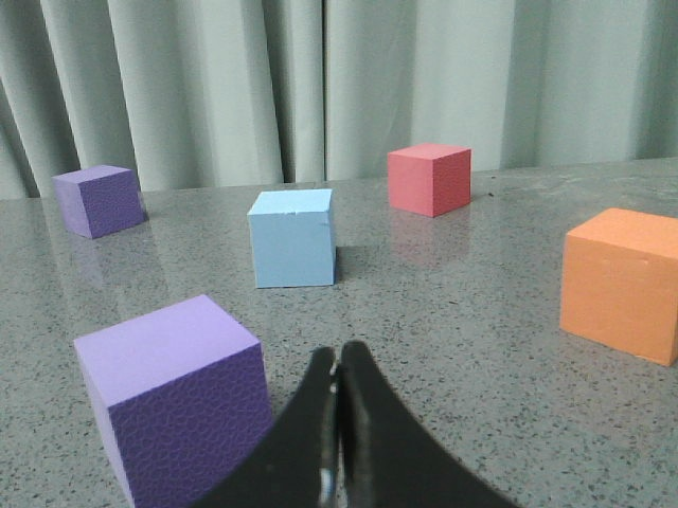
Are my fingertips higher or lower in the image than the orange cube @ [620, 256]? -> The fingertips are lower in the image.
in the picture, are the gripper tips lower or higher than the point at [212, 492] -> The gripper tips are higher in the picture.
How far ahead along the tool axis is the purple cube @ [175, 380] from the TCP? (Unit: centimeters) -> Still 6.7 cm.
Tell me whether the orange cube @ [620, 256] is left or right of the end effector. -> That's right.
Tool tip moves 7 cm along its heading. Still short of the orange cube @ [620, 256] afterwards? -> yep
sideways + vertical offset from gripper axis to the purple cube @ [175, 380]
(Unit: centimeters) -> The gripper should go 6.3 cm left and 4.6 cm down.
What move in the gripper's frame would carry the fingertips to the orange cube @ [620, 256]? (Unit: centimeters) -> In the end effector's own frame, reaching the orange cube @ [620, 256] takes a move of 14.5 cm right, 3.3 cm down and 15.9 cm forward.
